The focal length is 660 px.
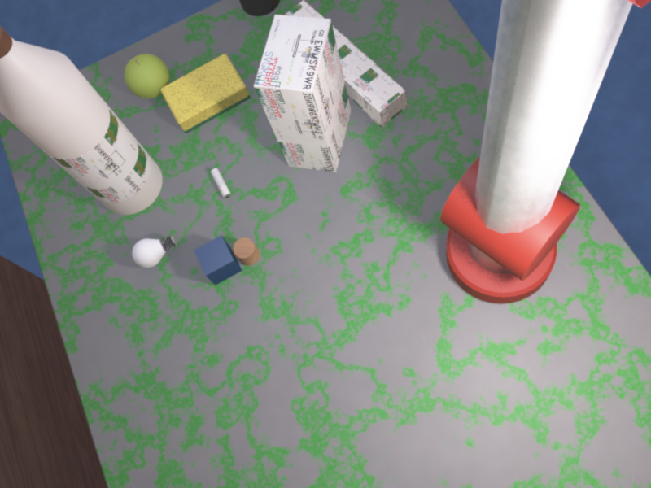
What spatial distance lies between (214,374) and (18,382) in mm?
537

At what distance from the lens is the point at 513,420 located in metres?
0.71

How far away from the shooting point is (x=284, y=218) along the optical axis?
0.84 meters

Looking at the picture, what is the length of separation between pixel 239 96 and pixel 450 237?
352mm

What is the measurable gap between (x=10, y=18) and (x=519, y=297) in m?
2.09

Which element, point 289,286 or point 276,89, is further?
point 289,286

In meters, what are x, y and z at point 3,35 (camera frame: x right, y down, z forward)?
(-0.296, -0.192, 0.607)

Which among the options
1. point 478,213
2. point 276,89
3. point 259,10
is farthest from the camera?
point 259,10

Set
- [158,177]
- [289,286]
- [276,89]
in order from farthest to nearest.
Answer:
1. [158,177]
2. [289,286]
3. [276,89]

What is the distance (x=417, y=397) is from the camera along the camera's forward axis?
0.73m

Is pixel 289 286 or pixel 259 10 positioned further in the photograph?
pixel 259 10

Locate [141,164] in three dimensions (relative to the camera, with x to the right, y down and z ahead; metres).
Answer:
(-0.229, -0.099, 0.825)

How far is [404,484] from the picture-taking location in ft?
2.31

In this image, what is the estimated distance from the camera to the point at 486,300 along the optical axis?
752 millimetres

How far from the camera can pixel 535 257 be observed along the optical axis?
0.62 meters

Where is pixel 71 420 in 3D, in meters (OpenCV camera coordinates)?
(-0.482, 0.334, 1.252)

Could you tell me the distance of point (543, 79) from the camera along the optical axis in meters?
0.40

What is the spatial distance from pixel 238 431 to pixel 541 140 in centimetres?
47.7

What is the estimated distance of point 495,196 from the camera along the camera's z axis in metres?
0.57

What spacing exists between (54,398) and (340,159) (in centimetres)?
75.5

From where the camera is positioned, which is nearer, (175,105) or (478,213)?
(478,213)

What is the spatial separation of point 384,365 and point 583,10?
489 mm

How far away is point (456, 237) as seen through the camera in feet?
2.48
